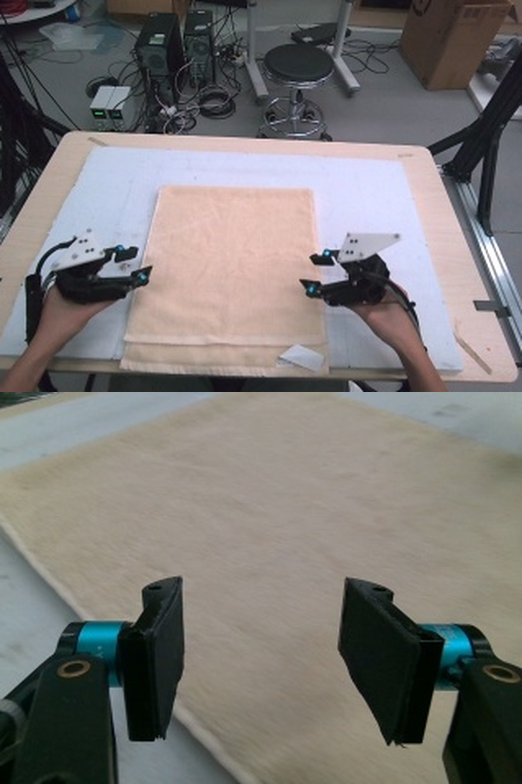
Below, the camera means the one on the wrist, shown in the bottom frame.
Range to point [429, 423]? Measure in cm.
39 cm.
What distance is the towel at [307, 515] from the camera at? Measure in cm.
26 cm.
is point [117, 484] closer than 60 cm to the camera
Yes.
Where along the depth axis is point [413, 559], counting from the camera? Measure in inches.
9 in.
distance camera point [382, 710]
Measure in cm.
8 cm.
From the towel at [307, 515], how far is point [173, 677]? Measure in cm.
20 cm.
